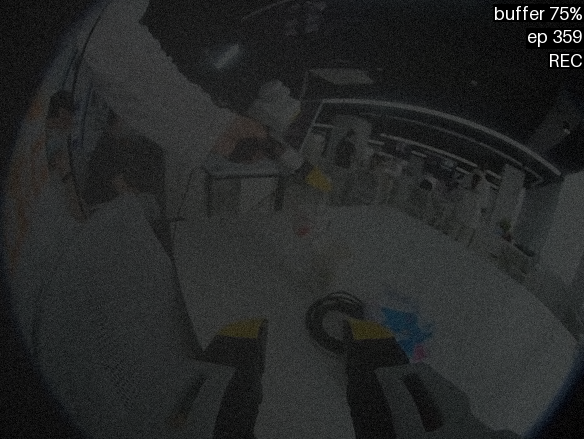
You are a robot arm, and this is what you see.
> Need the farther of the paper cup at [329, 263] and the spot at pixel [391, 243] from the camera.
spot at pixel [391, 243]
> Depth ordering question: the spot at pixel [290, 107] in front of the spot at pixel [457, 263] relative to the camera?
yep
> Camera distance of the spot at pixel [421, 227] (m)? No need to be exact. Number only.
0.88
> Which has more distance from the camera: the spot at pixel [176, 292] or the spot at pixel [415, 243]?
spot at pixel [415, 243]
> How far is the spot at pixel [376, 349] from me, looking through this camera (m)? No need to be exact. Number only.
0.07
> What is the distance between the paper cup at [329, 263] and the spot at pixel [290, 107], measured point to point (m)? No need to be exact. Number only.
0.25
